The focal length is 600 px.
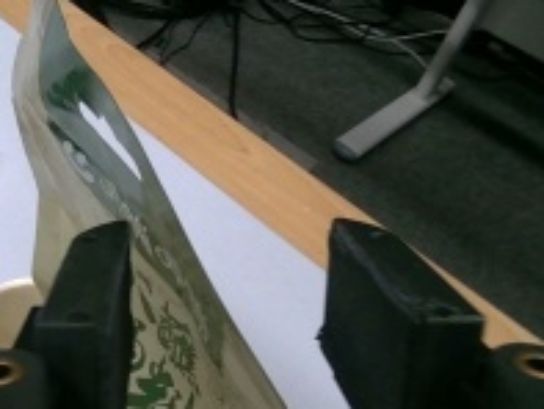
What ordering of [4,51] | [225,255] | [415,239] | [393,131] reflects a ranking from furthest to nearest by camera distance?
[393,131] → [415,239] → [4,51] → [225,255]

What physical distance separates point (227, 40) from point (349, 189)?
1.927 ft

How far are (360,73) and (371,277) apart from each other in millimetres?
1729

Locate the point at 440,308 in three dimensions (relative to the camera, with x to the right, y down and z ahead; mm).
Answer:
(20, 13, 77)

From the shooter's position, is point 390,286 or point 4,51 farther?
point 4,51

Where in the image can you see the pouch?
(183, 352)

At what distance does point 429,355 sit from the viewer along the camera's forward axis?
0.245 feet

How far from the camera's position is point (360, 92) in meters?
1.69

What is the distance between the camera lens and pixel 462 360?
75 mm

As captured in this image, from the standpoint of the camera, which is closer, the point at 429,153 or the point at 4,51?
the point at 4,51

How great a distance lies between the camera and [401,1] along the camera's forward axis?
2.03 meters

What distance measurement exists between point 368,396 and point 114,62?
0.38 meters

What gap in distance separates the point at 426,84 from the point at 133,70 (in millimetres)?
1357

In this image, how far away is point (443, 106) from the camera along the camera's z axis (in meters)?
1.74

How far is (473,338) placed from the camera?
2.94 inches

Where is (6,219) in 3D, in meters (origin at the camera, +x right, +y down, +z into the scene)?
(-0.133, 0.007, 0.286)

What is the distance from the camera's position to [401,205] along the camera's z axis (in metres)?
1.42

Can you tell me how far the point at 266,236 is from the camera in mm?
331
